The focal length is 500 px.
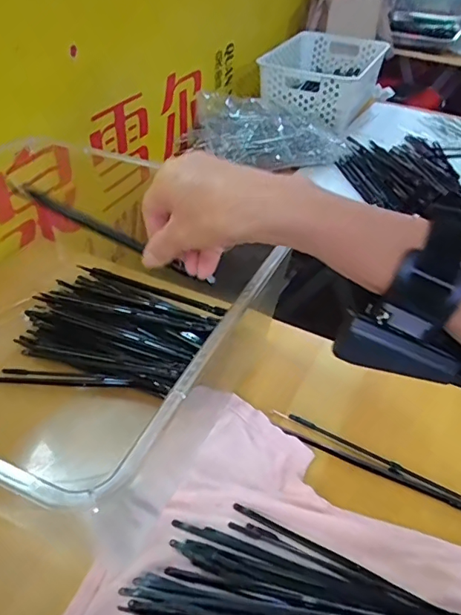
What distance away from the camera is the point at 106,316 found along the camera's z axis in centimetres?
47.0

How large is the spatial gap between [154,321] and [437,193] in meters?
0.509

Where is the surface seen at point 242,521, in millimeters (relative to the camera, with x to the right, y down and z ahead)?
(8, 151, 347)

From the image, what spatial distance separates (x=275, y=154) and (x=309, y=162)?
6.4 centimetres

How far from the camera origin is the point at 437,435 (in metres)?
0.414

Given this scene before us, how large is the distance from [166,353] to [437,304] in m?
0.239

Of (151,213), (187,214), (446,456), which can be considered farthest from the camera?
(446,456)

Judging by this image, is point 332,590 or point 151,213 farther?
point 151,213

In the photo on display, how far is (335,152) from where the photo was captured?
857mm

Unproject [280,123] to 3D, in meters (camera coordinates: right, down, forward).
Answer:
(0.085, -0.315, 0.855)

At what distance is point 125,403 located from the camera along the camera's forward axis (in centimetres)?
42.0

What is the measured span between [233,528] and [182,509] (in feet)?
0.125

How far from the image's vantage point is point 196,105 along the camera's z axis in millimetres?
852

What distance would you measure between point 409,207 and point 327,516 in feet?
1.723

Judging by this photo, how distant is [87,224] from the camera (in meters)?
0.393

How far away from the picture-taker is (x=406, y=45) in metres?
1.356

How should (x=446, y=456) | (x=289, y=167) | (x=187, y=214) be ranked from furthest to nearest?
1. (x=289, y=167)
2. (x=446, y=456)
3. (x=187, y=214)

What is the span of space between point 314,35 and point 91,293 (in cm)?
94.0

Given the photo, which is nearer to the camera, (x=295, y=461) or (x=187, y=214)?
(x=187, y=214)

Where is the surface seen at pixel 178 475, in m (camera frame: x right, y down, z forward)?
(-0.039, 0.125, 0.369)

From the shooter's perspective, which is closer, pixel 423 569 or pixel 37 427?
pixel 423 569

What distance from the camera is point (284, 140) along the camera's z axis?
32.36 inches

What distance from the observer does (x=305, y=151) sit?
84.0 centimetres
